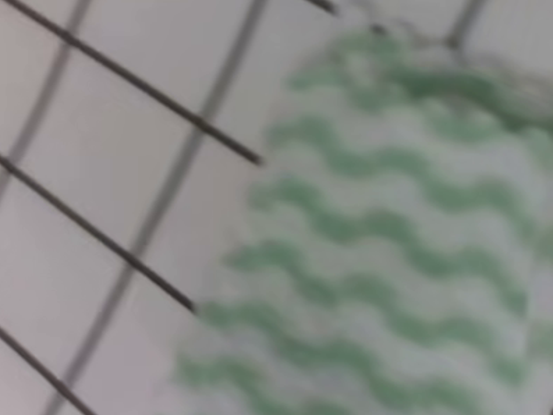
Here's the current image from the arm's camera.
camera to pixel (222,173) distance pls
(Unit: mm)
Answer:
210 millimetres
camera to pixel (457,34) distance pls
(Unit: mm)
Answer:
191 millimetres
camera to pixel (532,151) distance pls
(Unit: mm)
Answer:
177 millimetres
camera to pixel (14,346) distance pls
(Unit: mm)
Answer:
231 millimetres
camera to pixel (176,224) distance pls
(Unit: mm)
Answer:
215 millimetres
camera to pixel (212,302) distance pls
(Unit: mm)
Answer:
205 millimetres
